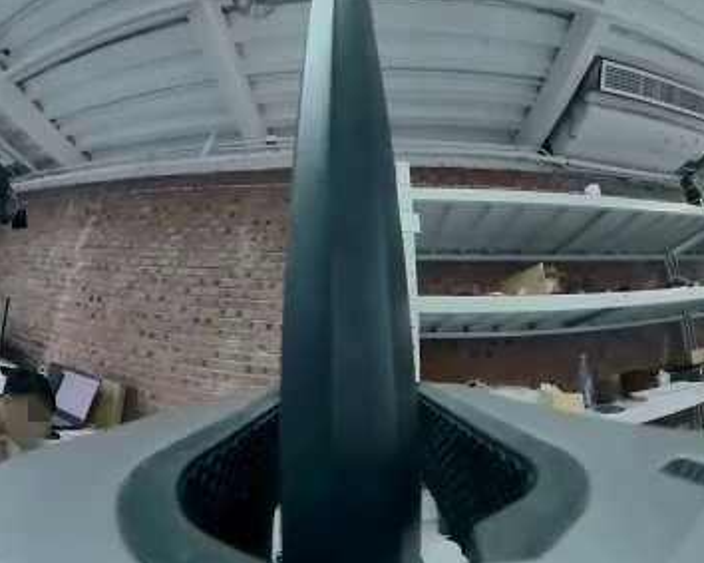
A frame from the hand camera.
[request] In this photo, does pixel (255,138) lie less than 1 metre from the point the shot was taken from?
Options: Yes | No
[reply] No
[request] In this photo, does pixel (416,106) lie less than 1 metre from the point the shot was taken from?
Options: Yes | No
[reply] No
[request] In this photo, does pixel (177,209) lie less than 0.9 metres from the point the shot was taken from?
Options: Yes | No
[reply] No
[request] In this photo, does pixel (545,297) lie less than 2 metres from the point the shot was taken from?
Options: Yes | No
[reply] Yes
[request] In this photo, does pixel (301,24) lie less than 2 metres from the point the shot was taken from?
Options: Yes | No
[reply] Yes
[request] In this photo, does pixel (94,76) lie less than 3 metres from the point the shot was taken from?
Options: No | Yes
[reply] Yes
